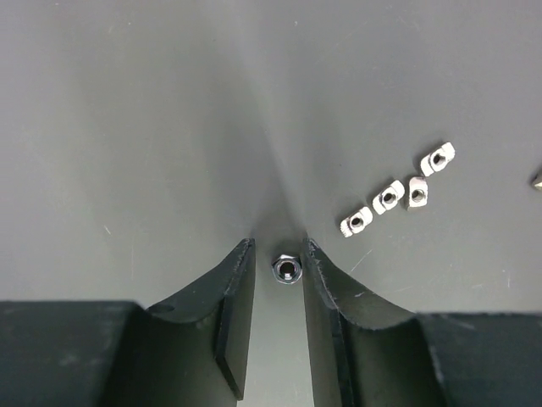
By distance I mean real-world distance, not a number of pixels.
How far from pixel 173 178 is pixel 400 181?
0.324 ft

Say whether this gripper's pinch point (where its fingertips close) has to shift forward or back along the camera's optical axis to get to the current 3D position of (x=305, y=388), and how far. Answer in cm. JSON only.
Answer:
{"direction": "forward", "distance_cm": 1.9}

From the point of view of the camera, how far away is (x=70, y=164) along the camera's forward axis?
0.480ft

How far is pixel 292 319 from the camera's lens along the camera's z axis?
0.522 feet

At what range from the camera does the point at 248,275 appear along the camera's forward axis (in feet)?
0.390

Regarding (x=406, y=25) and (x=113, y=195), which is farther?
(x=113, y=195)

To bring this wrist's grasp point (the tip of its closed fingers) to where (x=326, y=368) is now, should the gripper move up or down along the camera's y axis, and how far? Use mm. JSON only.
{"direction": "down", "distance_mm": 17}

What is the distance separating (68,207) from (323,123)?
0.122m

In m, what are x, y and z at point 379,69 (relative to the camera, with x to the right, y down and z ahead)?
(0.042, -0.054, 0.132)

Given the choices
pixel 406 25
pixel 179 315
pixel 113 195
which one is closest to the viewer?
pixel 179 315

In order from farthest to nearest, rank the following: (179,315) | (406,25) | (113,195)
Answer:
(113,195), (406,25), (179,315)

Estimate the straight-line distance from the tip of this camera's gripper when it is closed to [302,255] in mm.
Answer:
14

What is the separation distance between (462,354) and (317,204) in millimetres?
116

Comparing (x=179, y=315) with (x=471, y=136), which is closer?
(x=179, y=315)

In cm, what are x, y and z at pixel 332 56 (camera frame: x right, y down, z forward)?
(2.3, -5.9, 13.1)

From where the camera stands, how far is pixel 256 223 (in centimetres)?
14.9

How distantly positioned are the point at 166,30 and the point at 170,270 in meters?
0.104

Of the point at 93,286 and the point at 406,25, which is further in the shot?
the point at 93,286

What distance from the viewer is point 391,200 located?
0.142 metres

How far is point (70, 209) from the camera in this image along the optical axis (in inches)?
5.96

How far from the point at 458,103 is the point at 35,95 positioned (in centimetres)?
17.8

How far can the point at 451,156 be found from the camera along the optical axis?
0.135 metres

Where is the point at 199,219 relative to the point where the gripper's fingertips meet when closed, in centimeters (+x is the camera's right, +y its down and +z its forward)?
(-3.5, -1.2, 0.0)

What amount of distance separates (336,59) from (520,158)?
0.287 ft

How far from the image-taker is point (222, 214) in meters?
0.149

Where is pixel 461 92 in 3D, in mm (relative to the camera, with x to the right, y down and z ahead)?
(75, -45, 132)

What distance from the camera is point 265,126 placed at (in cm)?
13.9
